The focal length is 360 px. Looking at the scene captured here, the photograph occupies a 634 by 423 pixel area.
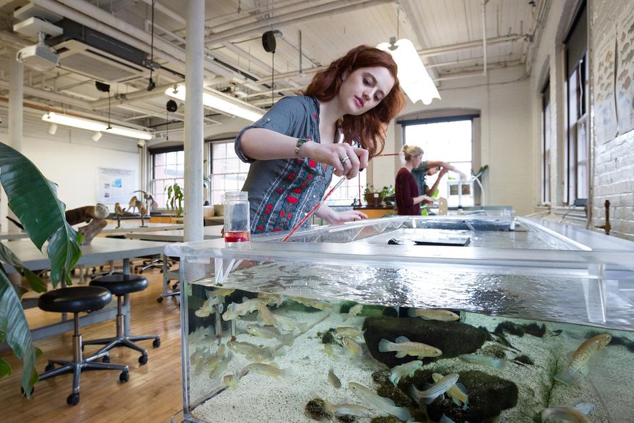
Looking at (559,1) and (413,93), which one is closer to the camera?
(413,93)

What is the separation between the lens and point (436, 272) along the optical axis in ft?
2.01

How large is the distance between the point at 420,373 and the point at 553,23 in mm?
4908

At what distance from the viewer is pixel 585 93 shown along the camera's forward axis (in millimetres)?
3404

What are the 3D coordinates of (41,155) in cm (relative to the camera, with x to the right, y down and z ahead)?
(-683, -139, 898)

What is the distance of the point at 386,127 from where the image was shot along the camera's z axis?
157 centimetres

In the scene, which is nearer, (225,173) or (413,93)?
(413,93)

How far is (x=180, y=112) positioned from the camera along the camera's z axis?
8.99 m

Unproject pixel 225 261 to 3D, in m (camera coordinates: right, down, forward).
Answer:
(-0.18, 0.10, 0.71)

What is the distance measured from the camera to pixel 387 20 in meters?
5.09

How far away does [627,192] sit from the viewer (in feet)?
6.93

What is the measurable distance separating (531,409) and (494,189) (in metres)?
7.01

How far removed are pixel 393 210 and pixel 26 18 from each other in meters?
5.13

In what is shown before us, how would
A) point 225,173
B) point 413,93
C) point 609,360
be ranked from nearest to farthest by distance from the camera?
point 609,360 < point 413,93 < point 225,173

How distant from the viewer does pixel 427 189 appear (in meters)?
4.17

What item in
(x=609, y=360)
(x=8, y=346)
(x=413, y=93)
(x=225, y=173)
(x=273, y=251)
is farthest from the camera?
(x=225, y=173)

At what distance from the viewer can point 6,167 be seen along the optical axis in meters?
0.84

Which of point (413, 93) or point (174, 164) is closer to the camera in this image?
point (413, 93)

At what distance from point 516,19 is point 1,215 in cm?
1016

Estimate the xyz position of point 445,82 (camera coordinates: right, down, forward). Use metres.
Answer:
(2.55, -2.56, 7.20)

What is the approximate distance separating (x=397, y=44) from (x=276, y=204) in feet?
6.29

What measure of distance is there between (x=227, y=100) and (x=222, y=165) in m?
5.06

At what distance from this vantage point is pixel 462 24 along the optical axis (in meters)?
5.21
